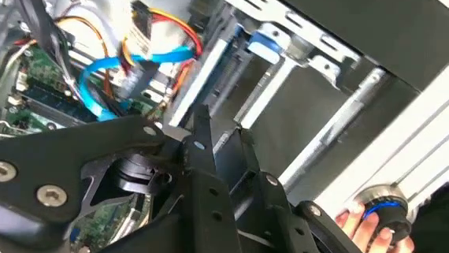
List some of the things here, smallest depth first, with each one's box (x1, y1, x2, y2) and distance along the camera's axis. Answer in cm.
- blue flat cable: [79, 47, 194, 121]; 23.1 cm
- green circuit board: [26, 47, 102, 92]; 32.3 cm
- green circuit board: [128, 99, 163, 120]; 34.5 cm
- green circuit board: [6, 108, 52, 133]; 35.2 cm
- green circuit board: [76, 202, 130, 253]; 45.0 cm

